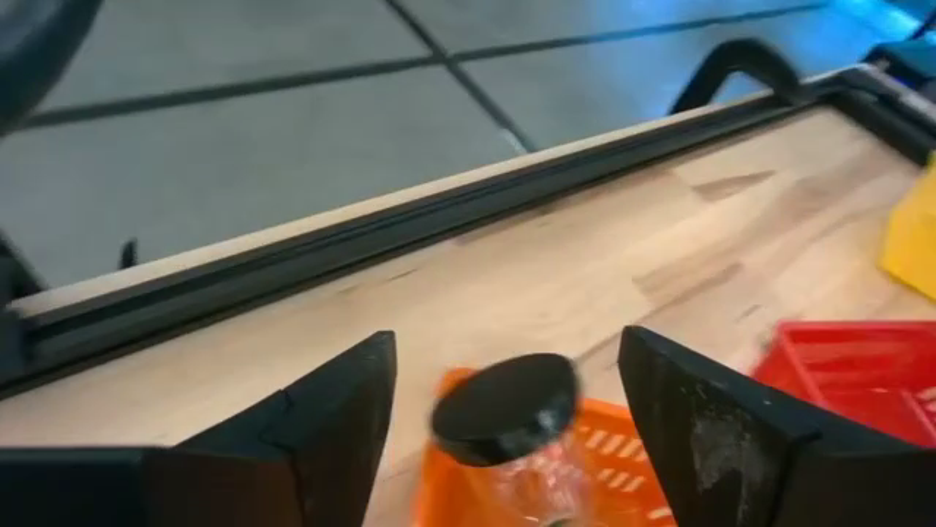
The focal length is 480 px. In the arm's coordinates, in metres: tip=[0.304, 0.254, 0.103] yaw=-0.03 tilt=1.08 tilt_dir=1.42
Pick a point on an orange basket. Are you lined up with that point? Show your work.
Orange basket: pixel (629, 492)
Going straight down, the gripper lands at: (488, 400)
Error right in the image ≈ 0.079 m
Error up in the image ≈ 0.001 m
Image right, in the arm's axes = (cos(yaw), sin(yaw)) = (cos(-0.03), sin(-0.03)) = (1.000, -0.030)
Image up, in the arm's axes = (-sin(yaw), cos(yaw)) = (0.030, 1.000)
Move = error right * image right + error up * image up = 0.079 * (1.000, -0.030) + 0.001 * (0.030, 1.000) = (0.079, -0.001) m
Target = tip + move = (0.304, 0.254) + (0.079, -0.001) = (0.383, 0.253) m
Length of the move = sqrt(0.079^2 + (-0.001)^2) = 0.079 m
Lined up (within 0.02 m)? 0.079 >= 0.02, so no
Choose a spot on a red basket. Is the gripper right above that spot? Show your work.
Red basket: pixel (856, 366)
Going straight down, the gripper lands at: (488, 400)
Error right in the image ≈ 0.217 m
Error up in the image ≈ 0.068 m
Image right, in the arm's axes = (cos(yaw), sin(yaw)) = (cos(-0.03), sin(-0.03)) = (1.000, -0.030)
Image up, in the arm's axes = (-sin(yaw), cos(yaw)) = (0.030, 1.000)
Move = error right * image right + error up * image up = 0.217 * (1.000, -0.030) + 0.068 * (0.030, 1.000) = (0.219, 0.061) m
Target = tip + move = (0.304, 0.254) + (0.219, 0.061) = (0.523, 0.315) m
Length of the move = sqrt(0.219^2 + 0.061^2) = 0.227 m
Lined up (within 0.02 m)? 0.227 >= 0.02, so no
